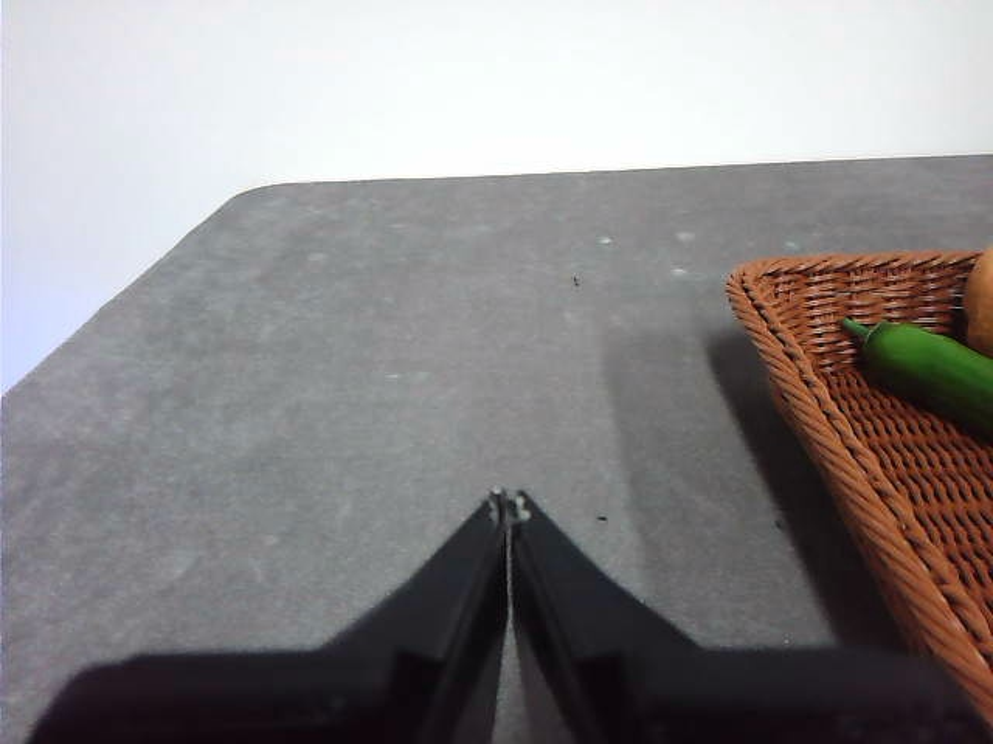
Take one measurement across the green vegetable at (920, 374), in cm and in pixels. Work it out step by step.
True size ~ 3.4 cm
Edge pixels: (907, 400), (942, 335)
Size in the image = sqrt((942 - 907)**2 + (400 - 335)**2) = 74 px
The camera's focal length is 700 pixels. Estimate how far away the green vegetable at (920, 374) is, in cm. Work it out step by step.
Depth = focal length * true size / size in the image = 700 * 3.4 / 74 = 32.2 cm
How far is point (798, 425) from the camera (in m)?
0.263
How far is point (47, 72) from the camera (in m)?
0.696
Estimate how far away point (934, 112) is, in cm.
69.8
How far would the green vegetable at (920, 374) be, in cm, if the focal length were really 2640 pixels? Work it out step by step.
Depth = focal length * true size / size in the image = 2640 * 3.4 / 74 = 121.3 cm
